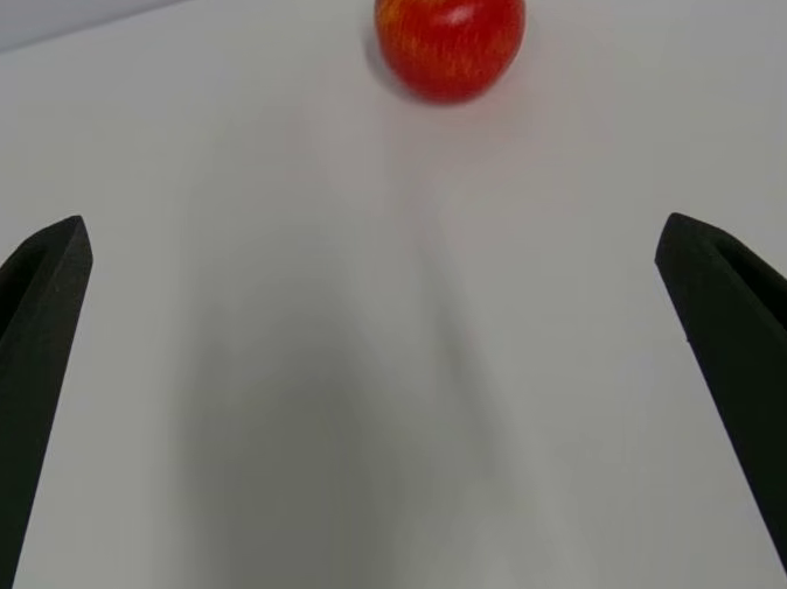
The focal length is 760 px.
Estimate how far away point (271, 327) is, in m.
0.371
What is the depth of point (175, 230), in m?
0.424
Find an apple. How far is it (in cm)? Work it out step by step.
Pixel: (451, 19)
Endpoints: (374, 23), (524, 23)
Size in the image = 524 - 374 = 150 px
True size ≈ 7.9 cm
Depth = focal length * true size / size in the image = 760 * 7.9 / 150 = 40.0 cm
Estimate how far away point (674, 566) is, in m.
0.270
